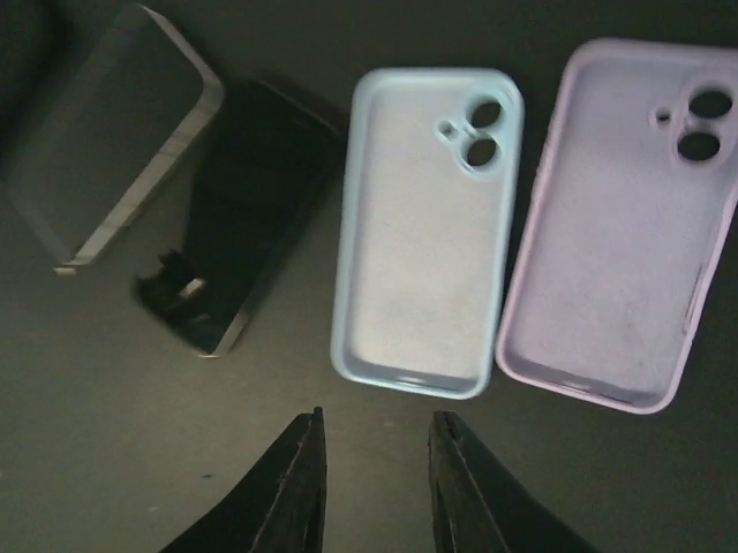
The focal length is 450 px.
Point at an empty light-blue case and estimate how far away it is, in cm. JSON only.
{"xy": [428, 265], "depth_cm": 22.2}
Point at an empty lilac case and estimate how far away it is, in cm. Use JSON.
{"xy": [622, 230], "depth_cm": 19.8}
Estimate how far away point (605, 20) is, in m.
0.196
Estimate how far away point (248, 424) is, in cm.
25.9
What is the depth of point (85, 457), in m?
0.294
